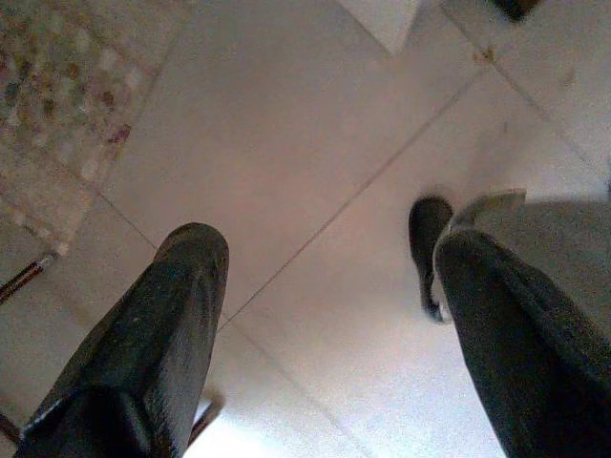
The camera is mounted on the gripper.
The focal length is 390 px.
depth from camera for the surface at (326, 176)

60.9 centimeters

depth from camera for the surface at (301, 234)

62.8 centimeters

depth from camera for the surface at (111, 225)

68.8 centimeters

